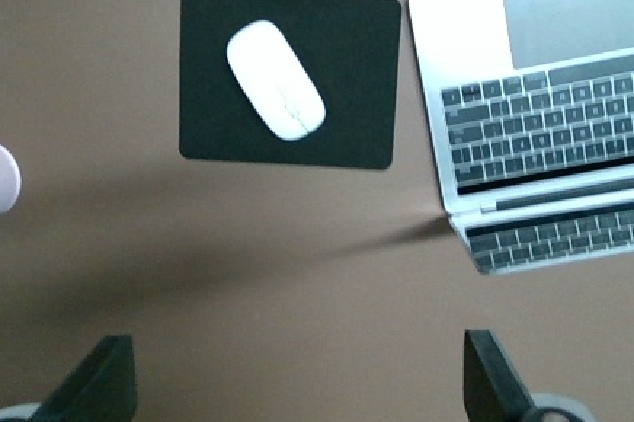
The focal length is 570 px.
**If the white mouse were slid right in the camera's view with the gripper held still, would the two get closer?**
yes

**Suppose the white mouse and the laptop trade spots. Would the white mouse then be the one farther right in the image?**
yes

**If the hand sits mid-frame, which side of it, right or left, has less room to spare because of the laptop?**
right

